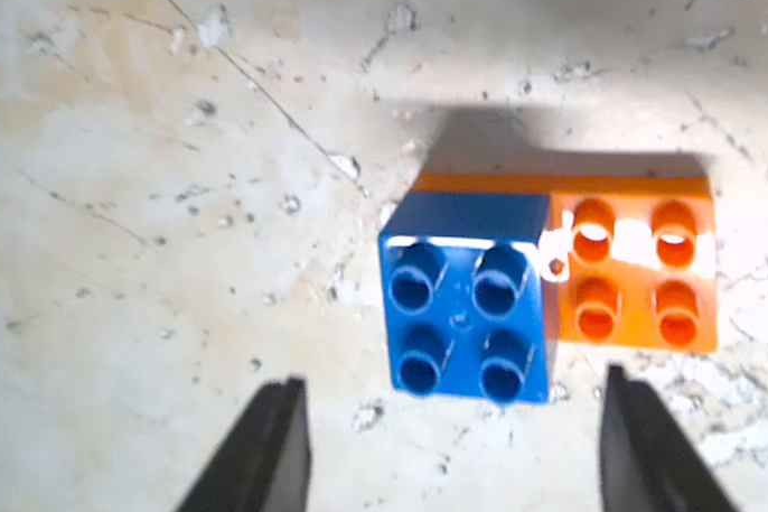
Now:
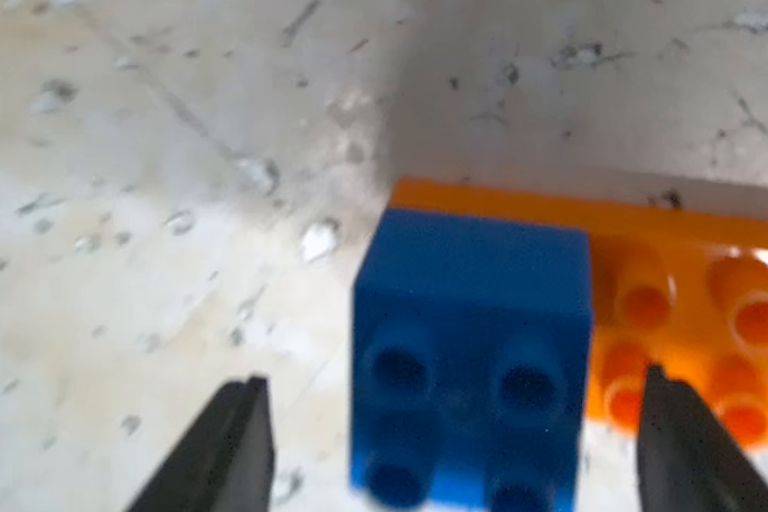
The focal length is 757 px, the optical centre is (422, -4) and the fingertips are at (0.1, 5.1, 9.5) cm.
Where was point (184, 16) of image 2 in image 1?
[292, 52]
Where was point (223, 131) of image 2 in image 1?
[320, 135]
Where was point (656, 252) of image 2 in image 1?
[614, 207]
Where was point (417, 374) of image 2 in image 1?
[422, 291]
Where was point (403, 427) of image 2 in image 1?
[421, 335]
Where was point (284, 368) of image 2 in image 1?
[369, 317]
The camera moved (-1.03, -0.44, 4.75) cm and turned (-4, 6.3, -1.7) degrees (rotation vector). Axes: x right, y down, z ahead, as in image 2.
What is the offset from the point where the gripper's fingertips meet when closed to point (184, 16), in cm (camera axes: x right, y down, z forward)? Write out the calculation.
Same point in image 1: (292, 52)
Lens distortion: small, but non-square pixels can throw off triangulation
Estimated depth ≈ 12.7 cm
Right of the camera = (x − centre x) × depth ÷ focal length = (184 − 422) × 12.7 ÷ 757 = -4.0 cm
Down from the camera = (y − centre y) × depth ÷ focal length = (16 − (-4)) × 12.7 ÷ 757 = 0.3 cm
From the fingertips = (right, down, depth) − fingertips = (-4.0, 0.3, 12.7) − (0.1, 5.1, 9.5) = (-4.1, -4.8, 3.2) cm
Between the fingers? no
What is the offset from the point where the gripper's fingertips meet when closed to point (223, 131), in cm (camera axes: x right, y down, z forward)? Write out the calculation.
Same point in image 1: (320, 135)
Lens distortion: small
With the camera's turn undone = (320, 135) rotated by (4, -6.3, 1.7) degrees = (232, 79)
Shift in y = 79 − 131 = -52 px
Pixels from centre = 79 − (-4) = 83 px
Depth = (focal length × move down − pixels from centre × move ahead) ÷ shift = (757 × (-0.44) − 83 × 4.75) ÷ (-52) = (-333.08 − 394.25) ÷ (-52) = -727.33 ÷ (-52) = 14.0 cm
Right of the camera ≈ -3.7 cm
Down from the camera ≈ 2.3 cm
From the fingertips = (right, down, depth) − fingertips = (-3.7, 2.3, 14.0) − (0.1, 5.1, 9.5) = (-3.8, -2.8, 4.5) cm
Between the fingers? no
